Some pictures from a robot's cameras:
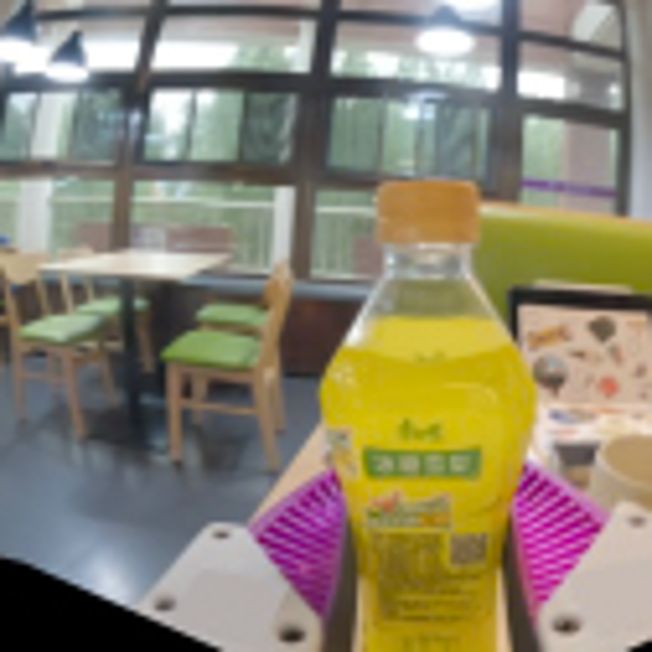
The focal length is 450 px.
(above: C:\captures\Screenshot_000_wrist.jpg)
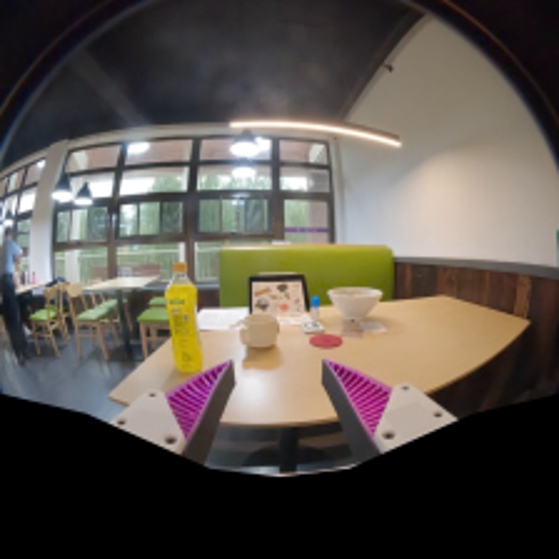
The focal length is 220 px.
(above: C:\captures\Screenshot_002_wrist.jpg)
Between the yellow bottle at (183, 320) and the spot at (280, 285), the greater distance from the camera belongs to the spot at (280, 285).
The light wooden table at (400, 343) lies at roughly 0.50 meters from the camera.
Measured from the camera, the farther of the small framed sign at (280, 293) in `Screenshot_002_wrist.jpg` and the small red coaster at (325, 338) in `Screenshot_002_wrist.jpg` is the small framed sign.
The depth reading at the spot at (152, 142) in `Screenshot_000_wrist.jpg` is 2.96 meters.
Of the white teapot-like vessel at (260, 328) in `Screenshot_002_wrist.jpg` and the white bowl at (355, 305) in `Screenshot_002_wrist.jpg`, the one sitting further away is the white bowl.
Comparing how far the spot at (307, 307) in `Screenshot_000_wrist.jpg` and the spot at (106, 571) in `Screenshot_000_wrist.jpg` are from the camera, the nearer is the spot at (106, 571) in `Screenshot_000_wrist.jpg`.
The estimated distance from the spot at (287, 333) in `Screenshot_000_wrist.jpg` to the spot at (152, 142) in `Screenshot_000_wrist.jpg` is 1.73 meters.
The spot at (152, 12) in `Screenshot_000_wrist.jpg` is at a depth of 2.62 meters.
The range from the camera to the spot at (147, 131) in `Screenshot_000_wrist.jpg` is 2.94 meters.
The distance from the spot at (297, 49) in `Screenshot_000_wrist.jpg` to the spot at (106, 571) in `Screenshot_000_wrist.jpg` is 3.22 meters.
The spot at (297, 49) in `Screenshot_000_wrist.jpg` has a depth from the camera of 2.80 meters.
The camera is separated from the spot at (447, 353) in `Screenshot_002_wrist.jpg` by 0.39 meters.
